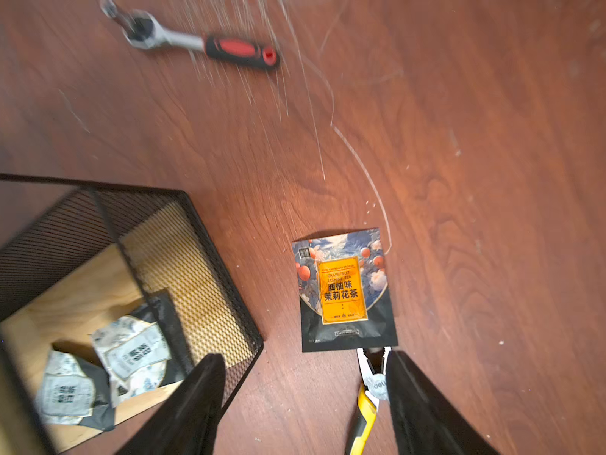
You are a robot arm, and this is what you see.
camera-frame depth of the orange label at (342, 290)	212 mm.
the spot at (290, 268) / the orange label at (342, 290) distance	50 mm.
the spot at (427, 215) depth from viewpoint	204 mm.
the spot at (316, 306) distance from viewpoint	217 mm.
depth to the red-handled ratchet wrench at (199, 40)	224 mm.
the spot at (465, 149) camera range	194 mm.
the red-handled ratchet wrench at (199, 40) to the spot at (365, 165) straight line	177 mm.
